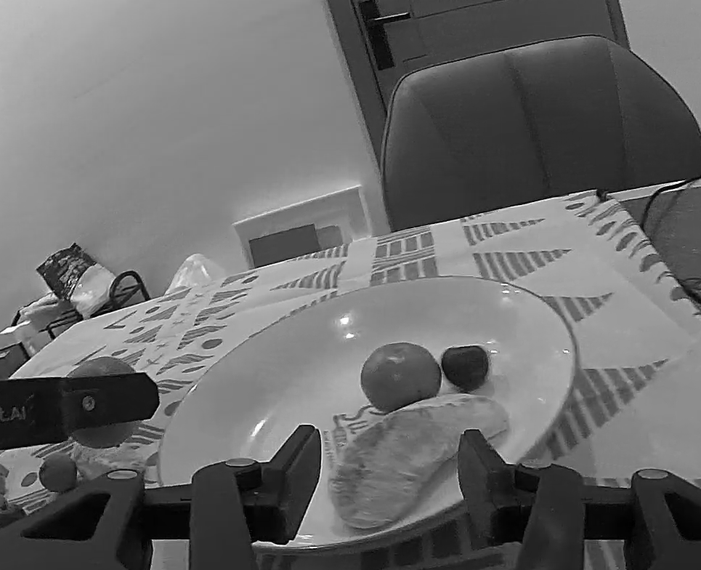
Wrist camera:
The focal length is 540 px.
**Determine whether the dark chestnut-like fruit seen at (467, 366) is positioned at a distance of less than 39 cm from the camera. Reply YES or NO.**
YES

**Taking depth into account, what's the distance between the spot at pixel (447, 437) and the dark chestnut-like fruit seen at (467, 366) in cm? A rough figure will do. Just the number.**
5

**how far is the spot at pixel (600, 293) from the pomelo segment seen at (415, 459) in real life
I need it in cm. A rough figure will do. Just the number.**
18

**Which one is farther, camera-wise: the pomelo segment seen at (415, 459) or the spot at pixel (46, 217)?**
spot at pixel (46, 217)

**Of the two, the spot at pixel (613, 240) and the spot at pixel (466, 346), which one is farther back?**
spot at pixel (613, 240)

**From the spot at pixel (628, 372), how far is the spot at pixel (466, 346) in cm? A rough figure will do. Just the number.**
9

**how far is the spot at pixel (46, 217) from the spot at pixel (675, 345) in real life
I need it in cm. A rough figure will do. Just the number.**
228

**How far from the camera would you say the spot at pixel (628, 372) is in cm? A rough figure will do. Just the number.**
24

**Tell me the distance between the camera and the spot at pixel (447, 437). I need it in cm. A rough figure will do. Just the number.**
22

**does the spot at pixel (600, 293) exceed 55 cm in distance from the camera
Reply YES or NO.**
NO

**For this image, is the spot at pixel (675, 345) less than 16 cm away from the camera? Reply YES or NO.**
NO

